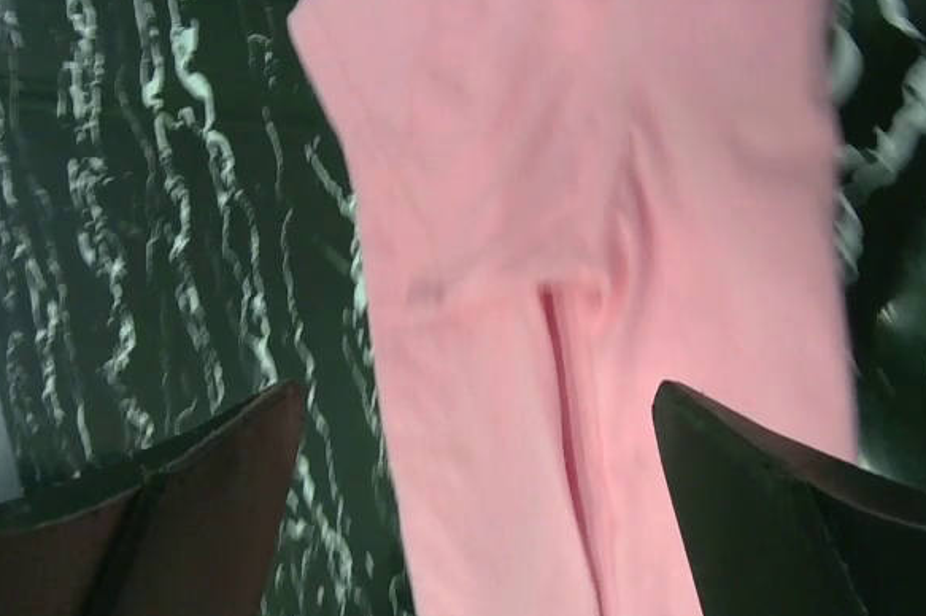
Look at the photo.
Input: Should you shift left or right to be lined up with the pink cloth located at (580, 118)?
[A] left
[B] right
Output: [B] right
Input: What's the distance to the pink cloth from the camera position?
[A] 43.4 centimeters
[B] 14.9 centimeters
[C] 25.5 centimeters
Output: [C] 25.5 centimeters
